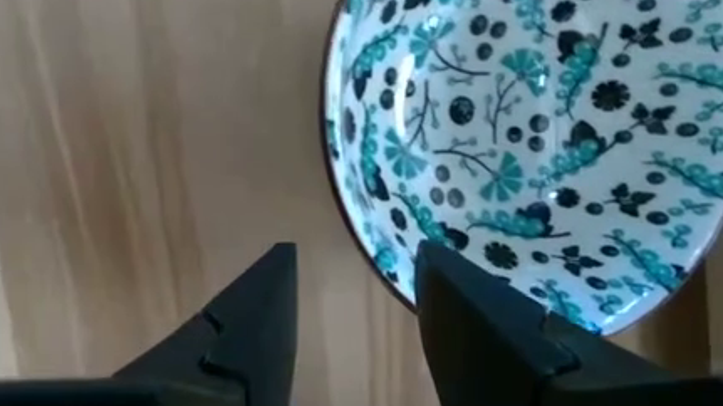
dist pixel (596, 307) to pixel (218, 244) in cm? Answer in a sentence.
A string stretched from pixel (596, 307) to pixel (218, 244) would measure 10.5 centimeters.
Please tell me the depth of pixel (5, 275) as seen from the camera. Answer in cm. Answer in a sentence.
Pixel (5, 275) lies at roughly 13.9 centimeters from the camera.
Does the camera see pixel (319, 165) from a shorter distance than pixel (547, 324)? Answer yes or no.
no
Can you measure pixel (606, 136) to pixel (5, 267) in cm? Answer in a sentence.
Taking depth into account, pixel (606, 136) and pixel (5, 267) are 17.6 centimeters apart.
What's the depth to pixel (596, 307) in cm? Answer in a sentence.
From the viewpoint of this photo, pixel (596, 307) is 14.9 centimeters away.
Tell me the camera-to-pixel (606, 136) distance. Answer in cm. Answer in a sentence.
Pixel (606, 136) lies at roughly 17.0 centimeters from the camera.
